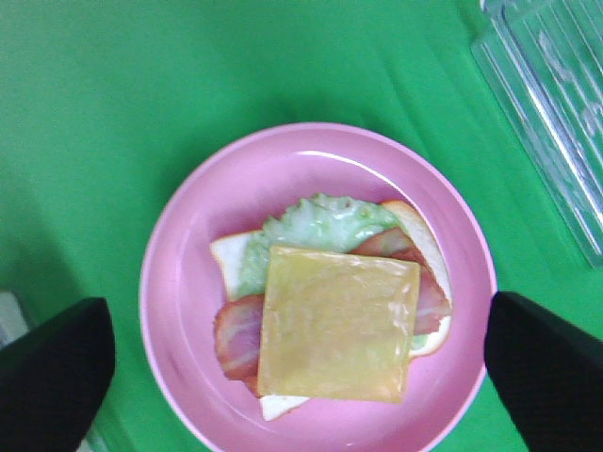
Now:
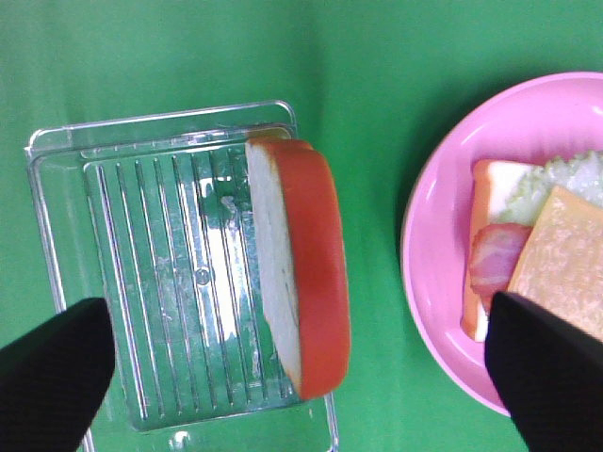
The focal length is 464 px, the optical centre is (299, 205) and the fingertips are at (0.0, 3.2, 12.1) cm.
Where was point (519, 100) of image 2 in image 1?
[230, 168]
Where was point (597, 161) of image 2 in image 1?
[311, 206]
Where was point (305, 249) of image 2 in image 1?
out of view
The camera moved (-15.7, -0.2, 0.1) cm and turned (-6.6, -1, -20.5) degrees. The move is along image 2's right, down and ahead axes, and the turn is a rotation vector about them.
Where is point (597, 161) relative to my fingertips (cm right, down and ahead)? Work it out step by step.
Match in image 1: (311, 206)
Lens distortion: small
Without the rotation = (311, 206) rotated by (6.6, 1, 20.5) degrees = (327, 159)
Parallax in x = 327 - 597 = -270 px
Pixels from centre = 327 - 299 = 28 px
Depth = (focal length * move right - pixels from centre * move ahead) / parallax = (464 * (-15.7) - 28 * 0.1) / (-270) = (-7284.8 - 2.8) / (-270) = -7287.6 / (-270) = 27.0 cm
Right of the camera: about 17.1 cm
Down from the camera: about -2.5 cm
Offset = (right, down, depth) - fingertips = (17.1, -2.5, 27.0) - (0.0, 3.2, 12.1) = (17.1, -5.7, 14.9) cm
Between the fingers? no
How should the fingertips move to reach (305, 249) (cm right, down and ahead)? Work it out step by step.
Match in image 1: out of view, so can't triangulate
Depth: about 15.4 cm
Right of the camera = (x - centre x) * depth / focal length = (305 - 299) * 15.4 / 464 = 0.2 cm
Down from the camera = (y - centre y) * depth / focal length = (249 - 205) * 15.4 / 464 = 1.5 cm
Offset = (right, down, depth) - fingertips = (0.2, 1.5, 15.4) - (0.0, 3.2, 12.1) = (0.2, -1.7, 3.3) cm
Between the fingers? no
